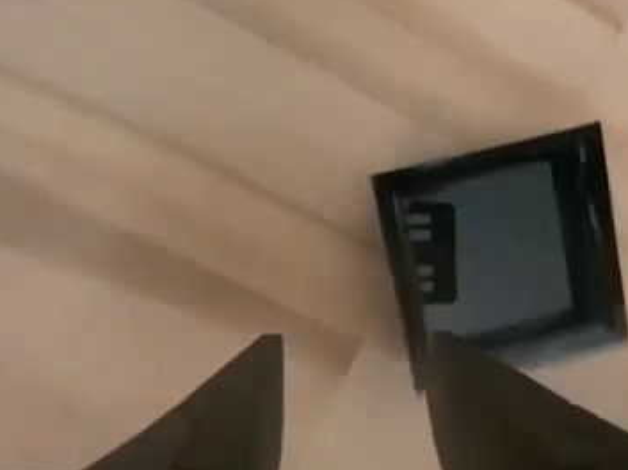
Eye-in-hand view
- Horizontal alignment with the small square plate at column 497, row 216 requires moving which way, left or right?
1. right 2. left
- 1. right
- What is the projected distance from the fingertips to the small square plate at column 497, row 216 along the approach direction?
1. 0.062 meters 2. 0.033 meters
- 1. 0.062 meters
